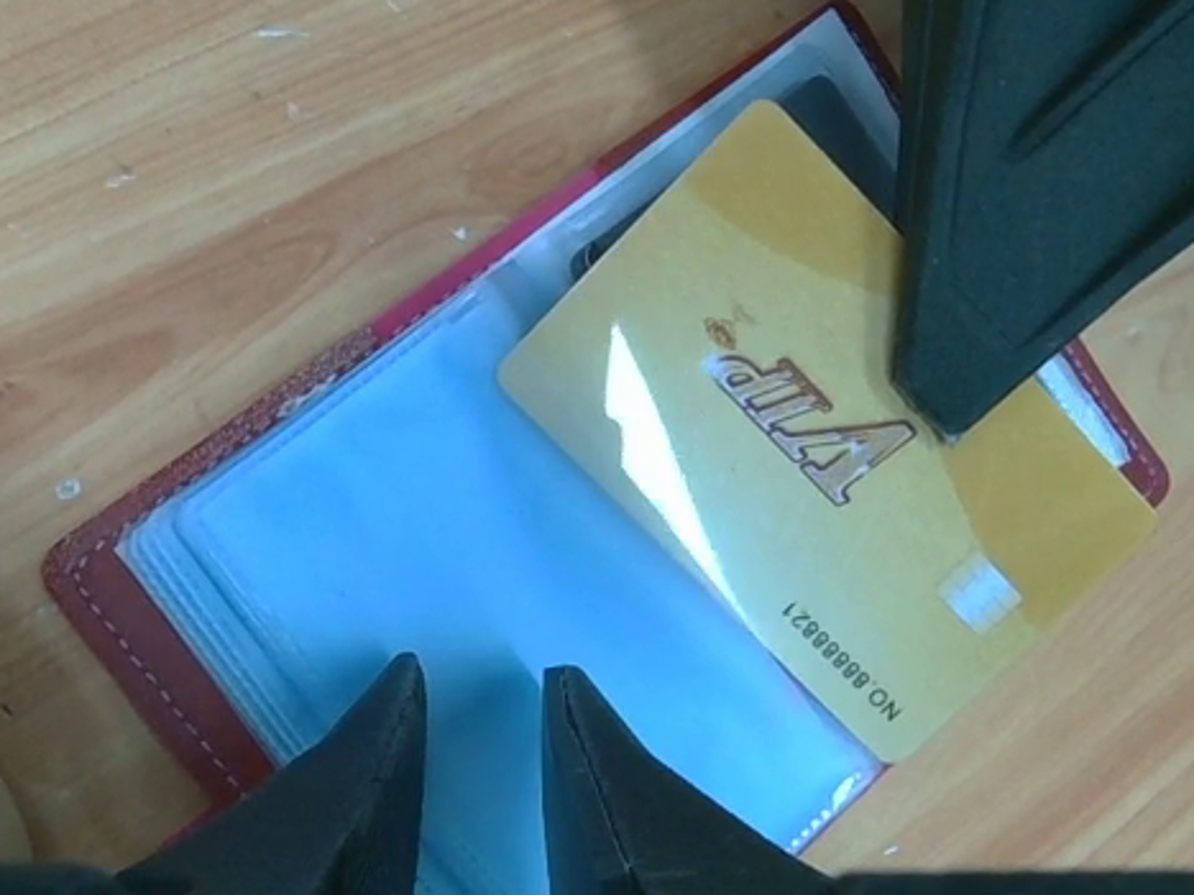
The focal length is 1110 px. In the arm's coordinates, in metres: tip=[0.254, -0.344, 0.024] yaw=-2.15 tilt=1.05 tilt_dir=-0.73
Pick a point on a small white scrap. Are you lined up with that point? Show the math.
Small white scrap: pixel (983, 597)
Going straight down, the gripper lands at: (480, 689)
Gap right in the image ≈ 0.072 m
Gap up in the image ≈ 0.015 m
Image right, in the arm's axes = (cos(yaw), sin(yaw)) = (cos(-2.15), sin(-2.15)) = (-0.547, -0.837)
Image up, in the arm's axes = (-sin(yaw), cos(yaw)) = (0.837, -0.547)
Move = gap right · image right + gap up · image up = 0.072 · (-0.547, -0.837) + 0.015 · (0.837, -0.547) = (-0.027, -0.068) m
Goal = tip + move = (0.254, -0.344) + (-0.027, -0.068) = (0.227, -0.412) m
Distance to move = √((-0.027)² + (-0.068)²) = 0.073 m
Lined up (within 0.02 m)? 0.073 ≥ 0.02, so no
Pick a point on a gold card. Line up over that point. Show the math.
Gold card: pixel (893, 545)
Going straight down, the gripper lands at: (480, 689)
Gap right in the image ≈ 0.059 m
Gap up in the image ≈ 0.022 m
Image right, in the arm's axes = (cos(yaw), sin(yaw)) = (cos(-2.15), sin(-2.15)) = (-0.547, -0.837)
Image up, in the arm's axes = (-sin(yaw), cos(yaw)) = (0.837, -0.547)
Move = gap right · image right + gap up · image up = 0.059 · (-0.547, -0.837) + 0.022 · (0.837, -0.547) = (-0.014, -0.061) m
Goal = tip + move = (0.254, -0.344) + (-0.014, -0.061) = (0.240, -0.405) m
Distance to move = √((-0.014)² + (-0.061)²) = 0.063 m
Lined up already (within 0.02 m)? 0.063 ≥ 0.02, so no
